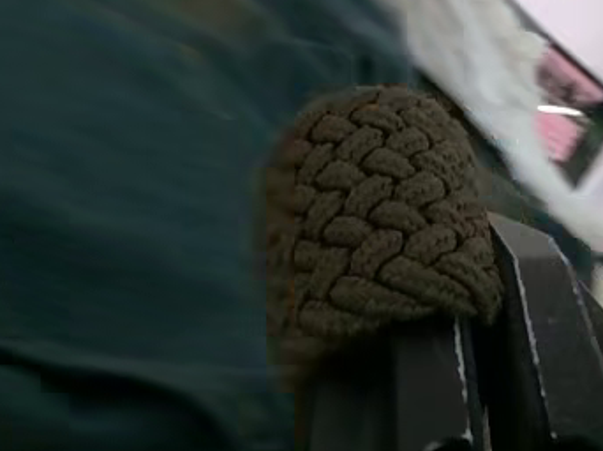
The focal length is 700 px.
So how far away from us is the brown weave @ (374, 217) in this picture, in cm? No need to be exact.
7 centimetres
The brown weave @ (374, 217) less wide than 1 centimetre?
no
